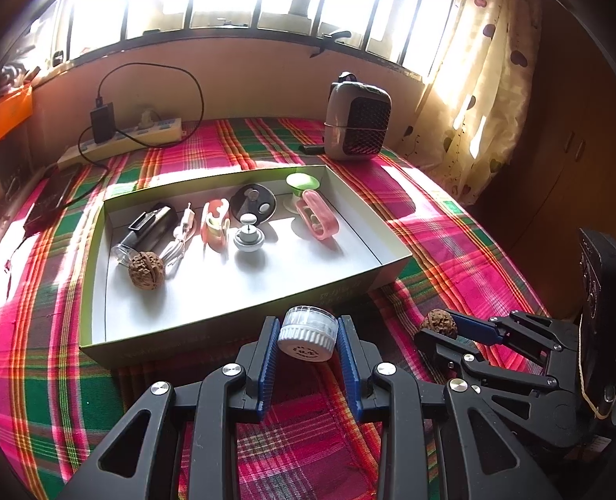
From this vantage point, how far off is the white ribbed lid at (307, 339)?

10.1 cm

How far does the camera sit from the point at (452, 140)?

61.3 cm

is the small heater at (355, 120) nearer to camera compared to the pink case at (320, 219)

No

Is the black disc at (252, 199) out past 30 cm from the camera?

No

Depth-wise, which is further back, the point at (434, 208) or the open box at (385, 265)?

The point at (434, 208)

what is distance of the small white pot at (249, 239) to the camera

18.9 cm

